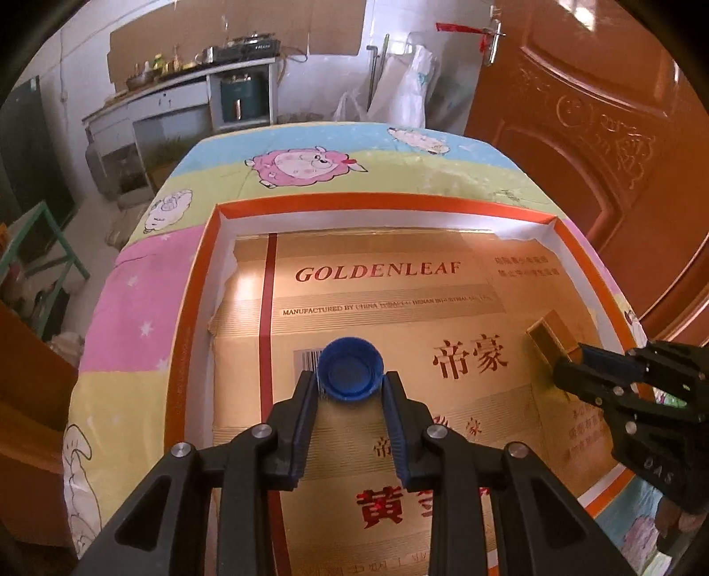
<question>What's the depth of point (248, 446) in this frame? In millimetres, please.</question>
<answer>66</answer>
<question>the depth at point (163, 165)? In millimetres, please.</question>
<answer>1180</answer>
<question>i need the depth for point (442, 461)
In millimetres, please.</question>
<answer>63</answer>
